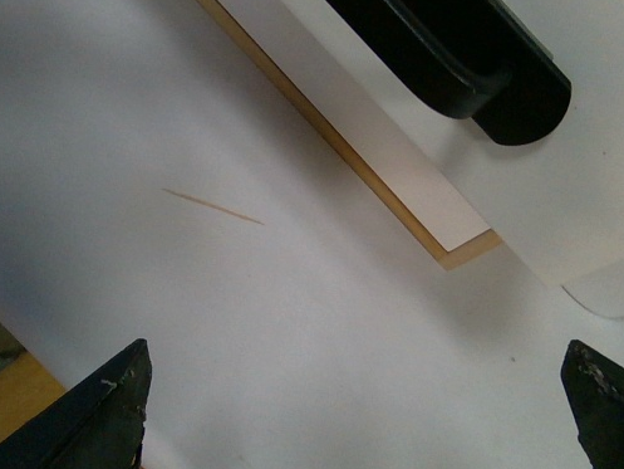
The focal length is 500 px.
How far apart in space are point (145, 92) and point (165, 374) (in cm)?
16.6

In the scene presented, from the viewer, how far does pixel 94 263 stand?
22.8 centimetres

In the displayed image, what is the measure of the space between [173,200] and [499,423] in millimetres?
238

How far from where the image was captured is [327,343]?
10.73 inches

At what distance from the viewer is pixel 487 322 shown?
35.2 centimetres

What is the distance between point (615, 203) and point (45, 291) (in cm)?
21.9

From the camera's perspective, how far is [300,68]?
33.6cm

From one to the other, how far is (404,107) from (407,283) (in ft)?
0.57

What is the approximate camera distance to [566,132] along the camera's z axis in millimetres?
153

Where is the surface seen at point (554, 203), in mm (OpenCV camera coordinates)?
(81, -11, 168)

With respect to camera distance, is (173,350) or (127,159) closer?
(173,350)

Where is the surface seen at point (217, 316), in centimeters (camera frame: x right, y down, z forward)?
(-4.7, 4.1, 24.7)

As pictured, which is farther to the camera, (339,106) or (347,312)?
(339,106)

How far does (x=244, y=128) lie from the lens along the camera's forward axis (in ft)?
1.05

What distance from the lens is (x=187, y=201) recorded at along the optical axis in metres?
0.27

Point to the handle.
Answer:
(432, 20)

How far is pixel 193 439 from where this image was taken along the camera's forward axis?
0.21m

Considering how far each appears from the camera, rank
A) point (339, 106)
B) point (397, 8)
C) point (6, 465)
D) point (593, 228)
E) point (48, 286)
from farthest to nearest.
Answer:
point (339, 106) > point (48, 286) > point (593, 228) > point (397, 8) > point (6, 465)
